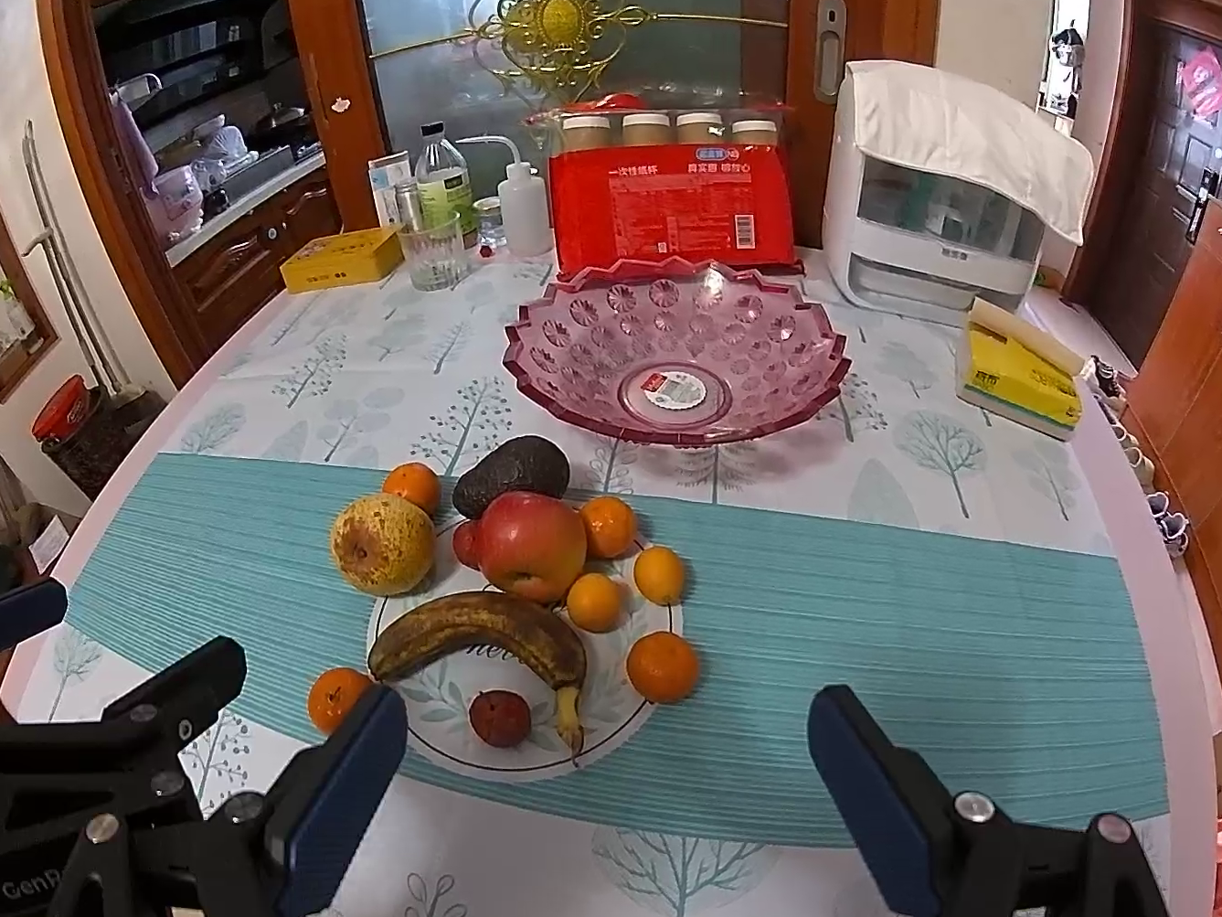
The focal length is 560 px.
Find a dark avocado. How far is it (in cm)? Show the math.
Location: (512, 474)
Edge pixels: (453, 489), (568, 460)
Size in the image = √((568 − 453)² + (489 − 460)²) = 119 px
Actual size ≈ 8.1 cm
Depth = focal length × actual size ÷ size in the image = 560 × 8.1 ÷ 119 = 38.1 cm
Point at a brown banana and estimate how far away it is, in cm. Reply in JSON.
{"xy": [483, 634], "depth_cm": 31.7}
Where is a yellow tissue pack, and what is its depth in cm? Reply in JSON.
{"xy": [1022, 373], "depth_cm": 41.0}
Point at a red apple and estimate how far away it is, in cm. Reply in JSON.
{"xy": [533, 544], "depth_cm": 31.8}
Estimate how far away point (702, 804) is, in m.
0.271
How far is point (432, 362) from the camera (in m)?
0.528
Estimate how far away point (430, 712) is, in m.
0.310
